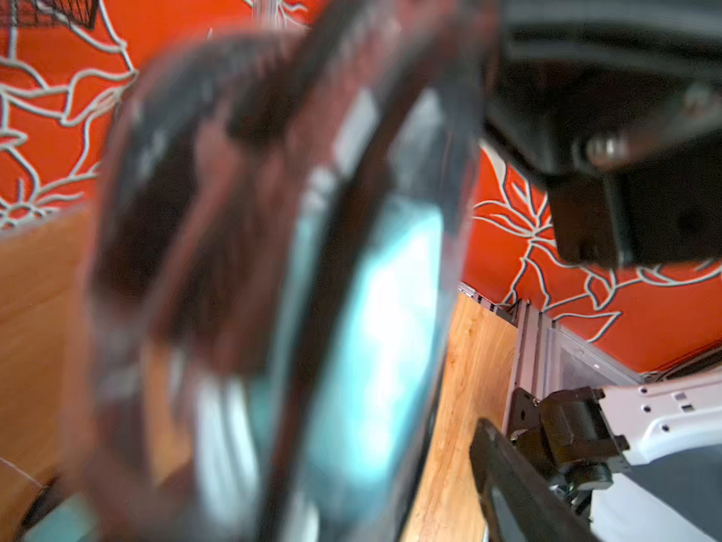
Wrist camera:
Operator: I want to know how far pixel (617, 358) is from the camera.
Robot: about 627 mm
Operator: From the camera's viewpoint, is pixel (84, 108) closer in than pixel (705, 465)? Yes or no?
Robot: yes
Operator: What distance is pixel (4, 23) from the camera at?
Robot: about 338 mm
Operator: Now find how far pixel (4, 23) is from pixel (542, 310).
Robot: about 918 mm
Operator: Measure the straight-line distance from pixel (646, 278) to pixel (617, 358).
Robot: about 189 mm
